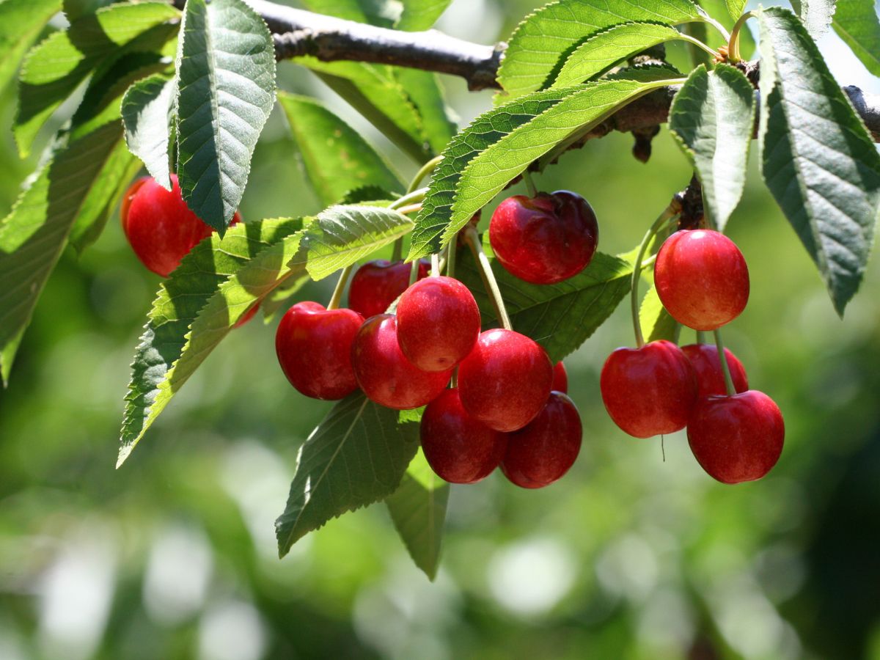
1. The cherry stem near (638,271) — depth? Tell me briefly.
Its depth is about 11.5in.
2. The red cherry near (161,224) vs the green leaf near (205,311): is the first one nearer the camera?
No
3. Depth of the spot at pixel (375,471) from the viewer? Tell me briefly.
Approximately 11.3in.
